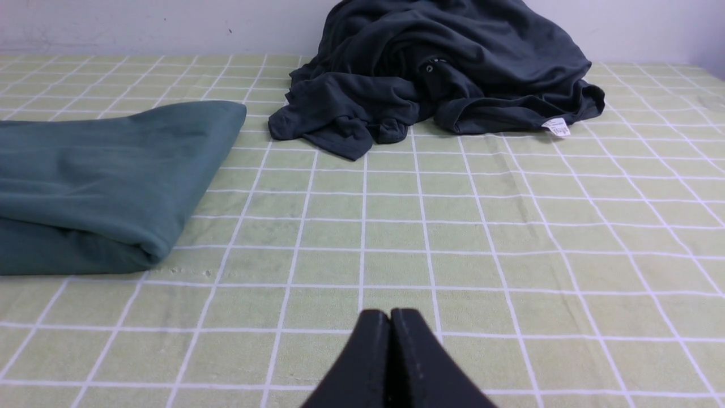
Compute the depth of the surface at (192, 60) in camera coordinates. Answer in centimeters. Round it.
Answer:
Approximately 74 centimeters
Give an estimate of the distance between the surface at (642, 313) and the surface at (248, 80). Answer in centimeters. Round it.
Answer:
Approximately 55 centimeters
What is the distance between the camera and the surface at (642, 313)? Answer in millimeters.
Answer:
Approximately 349 millimeters
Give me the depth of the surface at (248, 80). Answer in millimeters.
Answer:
Approximately 690 millimeters
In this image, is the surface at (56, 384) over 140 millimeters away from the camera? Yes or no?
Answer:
Yes
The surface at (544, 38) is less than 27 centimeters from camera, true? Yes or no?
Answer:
No
